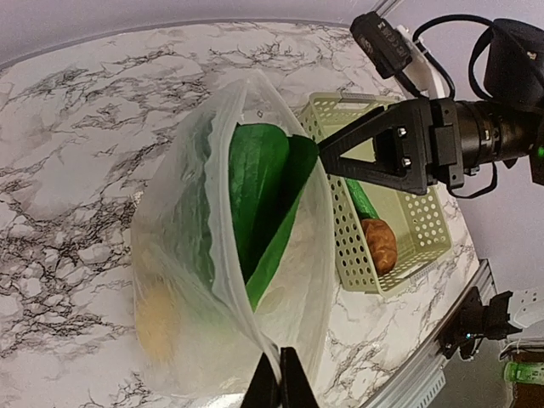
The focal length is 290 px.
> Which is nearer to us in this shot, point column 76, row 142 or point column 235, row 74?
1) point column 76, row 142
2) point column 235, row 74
1
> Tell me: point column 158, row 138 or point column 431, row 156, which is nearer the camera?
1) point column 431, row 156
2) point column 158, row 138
1
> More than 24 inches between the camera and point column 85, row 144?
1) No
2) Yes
1
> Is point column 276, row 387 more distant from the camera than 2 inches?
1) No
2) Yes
2
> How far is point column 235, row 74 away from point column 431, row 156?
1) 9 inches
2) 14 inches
2
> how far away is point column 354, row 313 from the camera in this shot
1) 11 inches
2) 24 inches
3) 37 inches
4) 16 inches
4
